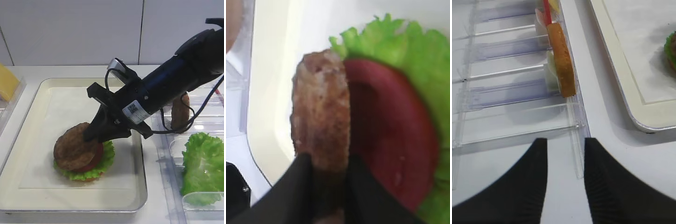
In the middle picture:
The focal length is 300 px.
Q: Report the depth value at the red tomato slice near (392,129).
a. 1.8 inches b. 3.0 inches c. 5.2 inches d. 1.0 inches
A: c
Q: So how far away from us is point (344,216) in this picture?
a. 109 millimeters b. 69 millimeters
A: a
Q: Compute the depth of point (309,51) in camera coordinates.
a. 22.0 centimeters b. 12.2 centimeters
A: a
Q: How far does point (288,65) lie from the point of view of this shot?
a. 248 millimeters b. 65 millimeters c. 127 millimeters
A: a
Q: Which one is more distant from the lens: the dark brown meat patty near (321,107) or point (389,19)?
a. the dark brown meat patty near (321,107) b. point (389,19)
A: b
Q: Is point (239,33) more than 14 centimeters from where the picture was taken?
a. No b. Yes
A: b
